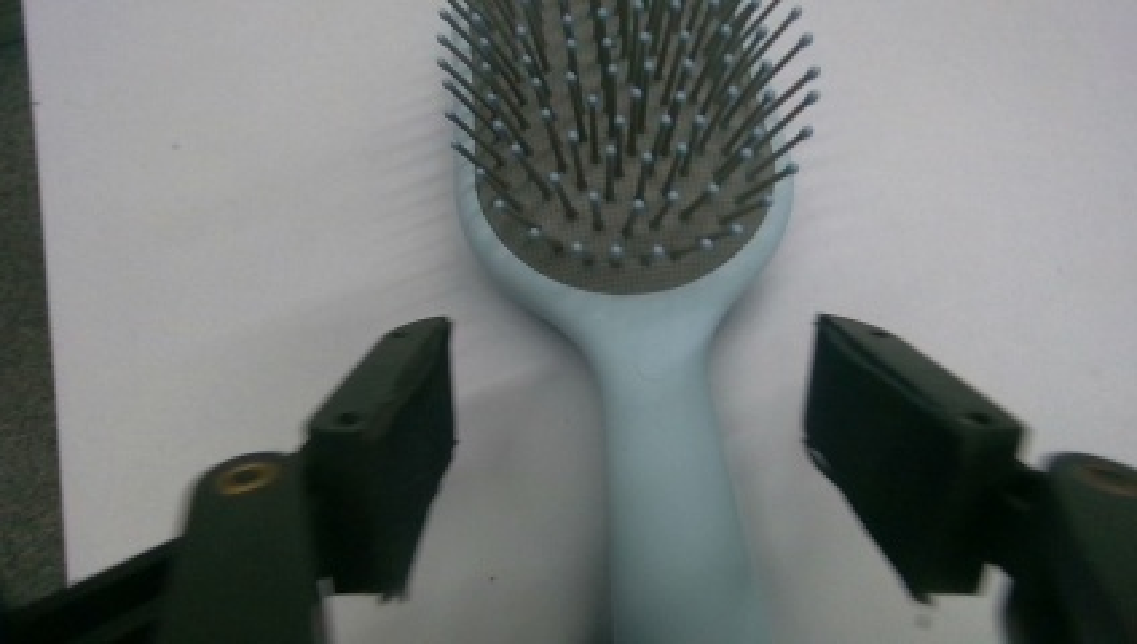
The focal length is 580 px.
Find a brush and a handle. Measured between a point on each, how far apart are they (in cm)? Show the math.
Brush: at (577, 143), depth ~ 9.6 cm
Handle: at (685, 594), depth ~ 9.7 cm
Offset across the image ~ 7.7 cm
Depth offset = 9.7 - 9.6 = 0.1 cm
Straight-line distance = sqrt(offset across the image**2 + depth offset**2) = sqrt(7.7**2 + 0.1**2) = 7.7 cm
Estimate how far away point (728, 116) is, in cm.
9.7
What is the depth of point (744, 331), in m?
0.127
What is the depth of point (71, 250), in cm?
14.2
